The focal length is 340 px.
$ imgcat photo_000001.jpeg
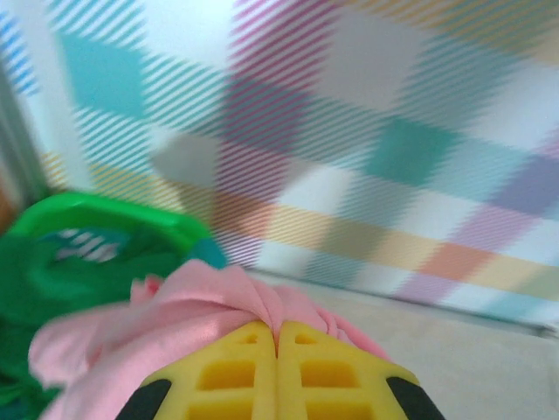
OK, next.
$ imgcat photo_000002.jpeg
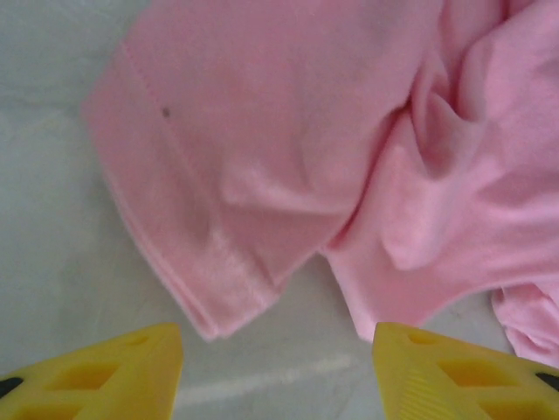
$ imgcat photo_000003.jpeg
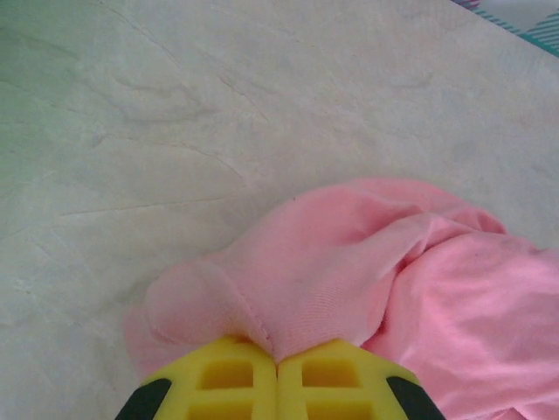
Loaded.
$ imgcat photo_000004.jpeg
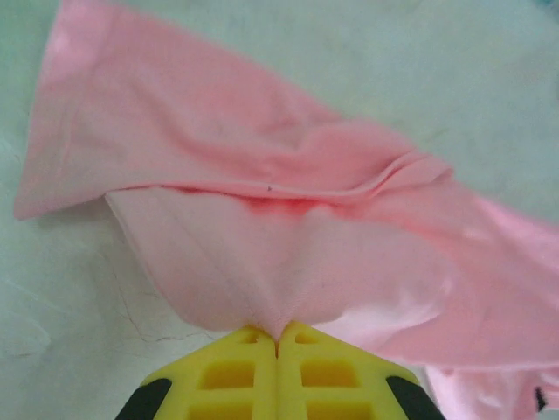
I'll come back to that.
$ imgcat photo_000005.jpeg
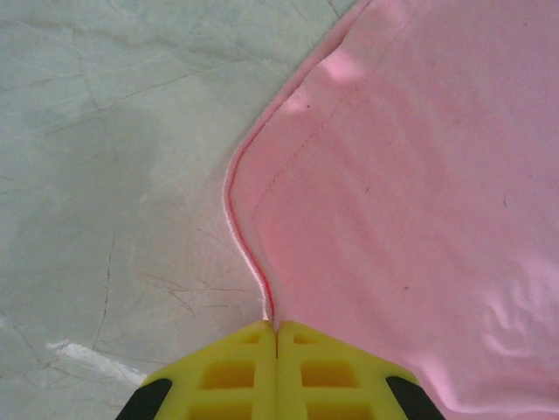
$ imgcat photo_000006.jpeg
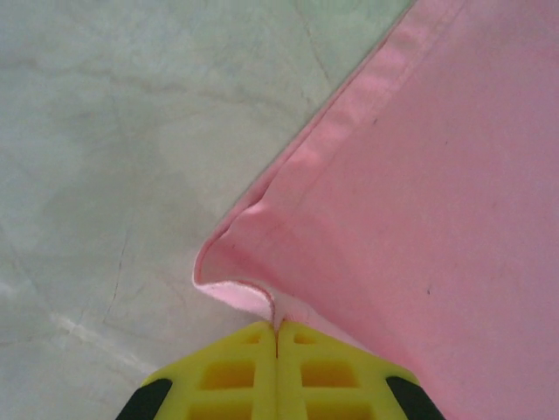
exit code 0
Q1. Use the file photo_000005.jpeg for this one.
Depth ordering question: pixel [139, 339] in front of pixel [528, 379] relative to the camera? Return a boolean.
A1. True

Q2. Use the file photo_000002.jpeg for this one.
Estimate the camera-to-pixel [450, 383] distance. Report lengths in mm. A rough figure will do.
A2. Maybe 61 millimetres.

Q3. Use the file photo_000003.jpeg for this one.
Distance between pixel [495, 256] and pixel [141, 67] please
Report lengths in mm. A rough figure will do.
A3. 287 millimetres

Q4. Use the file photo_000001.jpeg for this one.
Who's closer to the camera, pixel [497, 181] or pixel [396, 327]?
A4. That would be pixel [497, 181].

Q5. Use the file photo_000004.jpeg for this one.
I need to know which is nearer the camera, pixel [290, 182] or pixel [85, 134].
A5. Pixel [85, 134] is nearer.

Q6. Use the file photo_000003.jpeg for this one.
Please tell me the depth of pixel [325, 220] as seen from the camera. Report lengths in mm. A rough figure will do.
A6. Its depth is about 246 millimetres.

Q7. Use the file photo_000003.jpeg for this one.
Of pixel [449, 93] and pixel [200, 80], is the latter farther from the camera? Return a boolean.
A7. False

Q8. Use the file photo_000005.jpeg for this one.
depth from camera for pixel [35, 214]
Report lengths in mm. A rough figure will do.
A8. Roughly 99 millimetres from the viewpoint.

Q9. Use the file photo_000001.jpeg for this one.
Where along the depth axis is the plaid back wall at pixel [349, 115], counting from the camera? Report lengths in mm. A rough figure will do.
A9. Estimated at 374 millimetres.

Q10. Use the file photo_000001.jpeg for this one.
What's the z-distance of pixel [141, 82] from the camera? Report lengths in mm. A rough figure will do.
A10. Its depth is about 369 millimetres.

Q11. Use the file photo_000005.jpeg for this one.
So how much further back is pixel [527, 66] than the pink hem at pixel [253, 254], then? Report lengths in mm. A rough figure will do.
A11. Roughly 52 millimetres farther from the camera.

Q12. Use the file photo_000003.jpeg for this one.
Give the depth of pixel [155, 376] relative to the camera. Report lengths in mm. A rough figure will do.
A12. That's 64 millimetres.

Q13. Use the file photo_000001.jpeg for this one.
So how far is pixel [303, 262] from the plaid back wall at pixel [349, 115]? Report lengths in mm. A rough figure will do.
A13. Around 286 millimetres, point to point.

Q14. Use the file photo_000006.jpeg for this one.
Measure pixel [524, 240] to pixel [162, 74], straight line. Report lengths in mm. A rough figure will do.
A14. That's roughly 268 millimetres.

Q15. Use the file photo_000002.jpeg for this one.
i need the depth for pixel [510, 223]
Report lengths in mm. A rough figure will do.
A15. 155 millimetres from the camera.

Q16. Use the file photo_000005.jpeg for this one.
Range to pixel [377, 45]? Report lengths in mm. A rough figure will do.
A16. Roughly 140 millimetres.

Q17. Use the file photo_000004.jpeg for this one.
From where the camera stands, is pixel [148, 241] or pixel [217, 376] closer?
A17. It's pixel [217, 376].

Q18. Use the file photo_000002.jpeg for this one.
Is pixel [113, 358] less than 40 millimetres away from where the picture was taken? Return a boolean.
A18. False

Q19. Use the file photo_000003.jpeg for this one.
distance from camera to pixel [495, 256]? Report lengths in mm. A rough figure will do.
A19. Estimated at 240 millimetres.

